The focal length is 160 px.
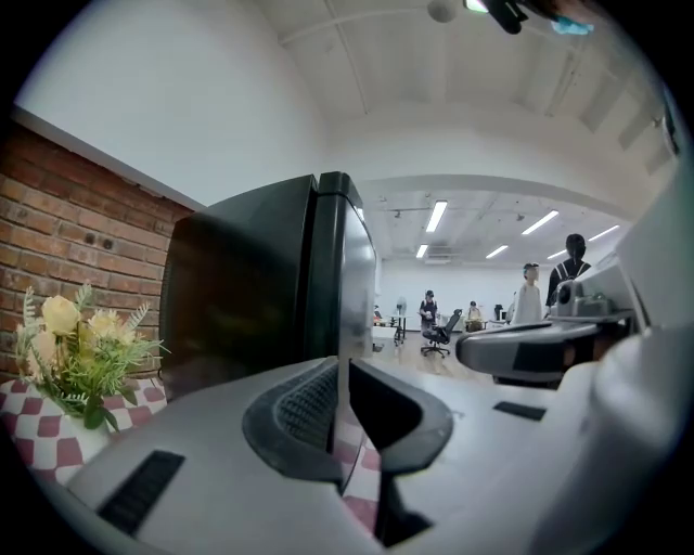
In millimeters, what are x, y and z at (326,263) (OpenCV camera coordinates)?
(-17, -10, 147)

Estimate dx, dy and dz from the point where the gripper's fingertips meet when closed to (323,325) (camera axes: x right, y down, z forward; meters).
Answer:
(-0.027, -0.010, 0.027)

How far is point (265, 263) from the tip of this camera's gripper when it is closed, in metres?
0.12

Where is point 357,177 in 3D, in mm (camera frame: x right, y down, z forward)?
(102, -903, 1366)

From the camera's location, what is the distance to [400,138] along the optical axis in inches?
50.39

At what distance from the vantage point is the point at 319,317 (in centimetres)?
14.0

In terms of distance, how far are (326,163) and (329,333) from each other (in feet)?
6.00

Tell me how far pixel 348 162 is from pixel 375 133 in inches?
18.00

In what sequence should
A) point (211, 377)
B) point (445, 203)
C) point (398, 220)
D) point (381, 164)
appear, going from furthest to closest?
1. point (398, 220)
2. point (445, 203)
3. point (381, 164)
4. point (211, 377)

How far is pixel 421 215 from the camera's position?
351.4 centimetres

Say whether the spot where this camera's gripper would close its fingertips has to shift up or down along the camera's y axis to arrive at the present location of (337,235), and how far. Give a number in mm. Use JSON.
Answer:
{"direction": "up", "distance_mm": 91}

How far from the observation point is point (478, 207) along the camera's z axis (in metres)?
3.03

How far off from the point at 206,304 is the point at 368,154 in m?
1.74

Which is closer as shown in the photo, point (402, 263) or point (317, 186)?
point (317, 186)

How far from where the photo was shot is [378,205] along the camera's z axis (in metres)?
3.25

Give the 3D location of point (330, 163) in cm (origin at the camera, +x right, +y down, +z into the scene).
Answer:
(-16.3, -115.2, 147.7)

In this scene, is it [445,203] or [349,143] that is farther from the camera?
[445,203]

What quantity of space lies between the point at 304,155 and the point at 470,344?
155.7cm

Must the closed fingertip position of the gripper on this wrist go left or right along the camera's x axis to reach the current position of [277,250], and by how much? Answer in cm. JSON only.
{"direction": "left", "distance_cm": 7.8}

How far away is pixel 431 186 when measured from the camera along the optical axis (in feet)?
4.32

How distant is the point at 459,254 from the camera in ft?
15.88

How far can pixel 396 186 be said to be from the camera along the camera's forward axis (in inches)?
54.45

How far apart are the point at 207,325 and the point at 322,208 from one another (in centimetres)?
20.5

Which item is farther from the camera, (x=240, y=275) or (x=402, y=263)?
(x=402, y=263)

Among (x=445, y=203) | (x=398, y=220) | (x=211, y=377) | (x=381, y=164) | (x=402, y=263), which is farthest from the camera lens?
(x=402, y=263)

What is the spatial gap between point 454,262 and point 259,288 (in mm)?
6038

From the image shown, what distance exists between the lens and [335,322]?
5.42 inches
